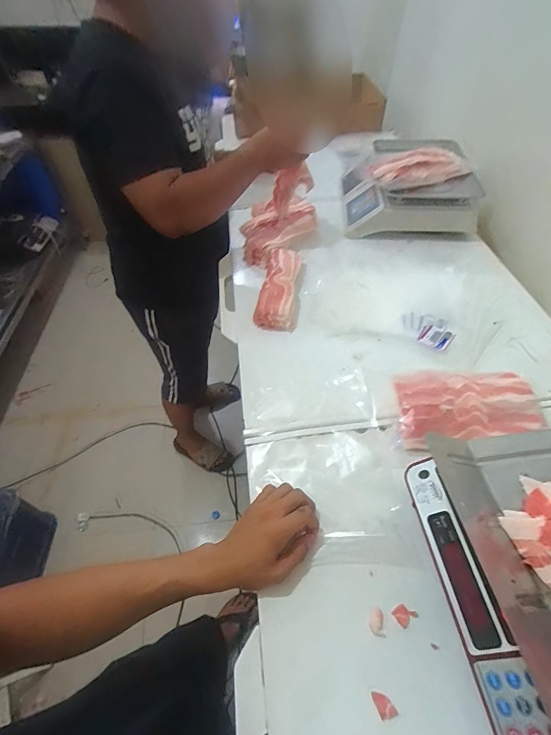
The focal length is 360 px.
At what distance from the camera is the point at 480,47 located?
57.77 inches

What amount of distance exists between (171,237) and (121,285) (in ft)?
0.767

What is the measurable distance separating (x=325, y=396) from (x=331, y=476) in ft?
0.466

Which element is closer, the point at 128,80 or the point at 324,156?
the point at 128,80

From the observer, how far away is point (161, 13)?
556mm

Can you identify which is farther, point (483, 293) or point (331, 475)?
point (483, 293)

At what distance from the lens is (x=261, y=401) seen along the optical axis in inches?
24.90

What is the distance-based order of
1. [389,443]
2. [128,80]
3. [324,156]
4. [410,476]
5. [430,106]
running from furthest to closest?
[430,106] > [324,156] > [128,80] > [389,443] > [410,476]

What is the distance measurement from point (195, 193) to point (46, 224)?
79.51 inches

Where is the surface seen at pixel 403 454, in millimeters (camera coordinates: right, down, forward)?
(195, 133, 544)

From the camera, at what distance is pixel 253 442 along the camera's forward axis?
0.587 metres

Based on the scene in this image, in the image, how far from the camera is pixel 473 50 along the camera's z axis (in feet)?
4.841

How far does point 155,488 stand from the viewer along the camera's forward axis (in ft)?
5.375

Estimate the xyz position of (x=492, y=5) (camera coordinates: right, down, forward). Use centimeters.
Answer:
(82.6, -137.6, 135.8)

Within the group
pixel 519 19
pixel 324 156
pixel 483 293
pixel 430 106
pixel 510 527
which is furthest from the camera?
pixel 430 106

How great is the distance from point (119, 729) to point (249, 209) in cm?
105.1

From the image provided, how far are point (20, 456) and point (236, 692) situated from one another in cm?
163.3

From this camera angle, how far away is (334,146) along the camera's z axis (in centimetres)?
116.8

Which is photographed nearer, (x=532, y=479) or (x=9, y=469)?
(x=532, y=479)

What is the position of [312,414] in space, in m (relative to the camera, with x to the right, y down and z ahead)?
(0.063, 0.080, 0.609)

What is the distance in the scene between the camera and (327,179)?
110.7 cm

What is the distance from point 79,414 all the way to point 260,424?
5.073 feet

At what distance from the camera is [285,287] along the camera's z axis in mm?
728
